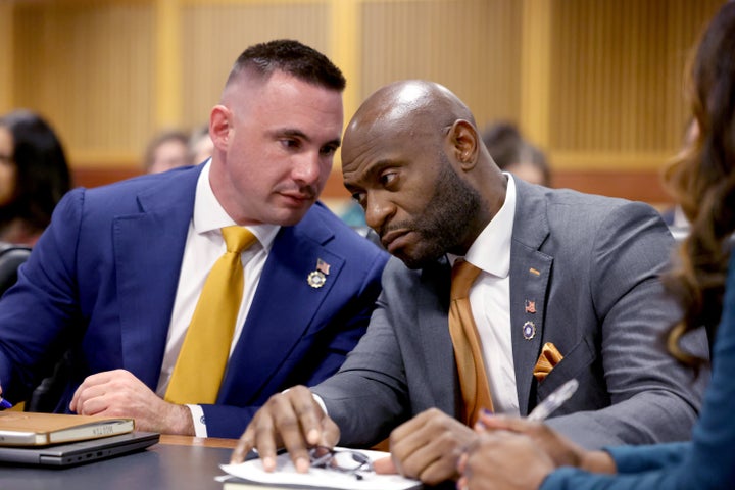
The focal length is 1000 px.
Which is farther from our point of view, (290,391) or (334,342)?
(334,342)

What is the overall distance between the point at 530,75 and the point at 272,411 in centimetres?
526

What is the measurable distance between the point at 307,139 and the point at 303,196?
0.15 m

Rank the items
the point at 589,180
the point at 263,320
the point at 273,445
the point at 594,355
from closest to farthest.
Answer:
the point at 273,445, the point at 594,355, the point at 263,320, the point at 589,180

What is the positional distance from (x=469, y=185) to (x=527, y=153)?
2.67m

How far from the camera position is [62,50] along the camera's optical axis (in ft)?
24.0

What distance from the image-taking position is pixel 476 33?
21.7 feet

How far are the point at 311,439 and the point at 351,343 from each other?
915 mm

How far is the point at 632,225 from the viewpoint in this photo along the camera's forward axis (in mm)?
2045

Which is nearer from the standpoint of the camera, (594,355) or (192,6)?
(594,355)

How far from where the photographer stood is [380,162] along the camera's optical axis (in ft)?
6.88

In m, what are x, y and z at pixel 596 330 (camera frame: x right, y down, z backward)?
(0.46, 0.17, -1.99)

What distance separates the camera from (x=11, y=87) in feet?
24.1

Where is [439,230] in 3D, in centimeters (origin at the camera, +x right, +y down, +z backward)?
(15, -3, -211)

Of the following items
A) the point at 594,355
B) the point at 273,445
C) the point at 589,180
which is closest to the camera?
the point at 273,445

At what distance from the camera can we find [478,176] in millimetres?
2182

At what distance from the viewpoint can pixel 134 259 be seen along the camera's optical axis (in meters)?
2.54

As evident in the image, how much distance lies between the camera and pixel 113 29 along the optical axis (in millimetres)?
7180

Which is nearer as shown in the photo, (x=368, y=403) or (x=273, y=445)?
(x=273, y=445)

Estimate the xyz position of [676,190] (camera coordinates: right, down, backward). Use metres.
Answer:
(0.42, -0.07, -1.36)

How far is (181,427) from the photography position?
7.18 feet

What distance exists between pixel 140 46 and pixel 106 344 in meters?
4.99

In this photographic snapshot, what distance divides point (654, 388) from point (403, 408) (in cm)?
63
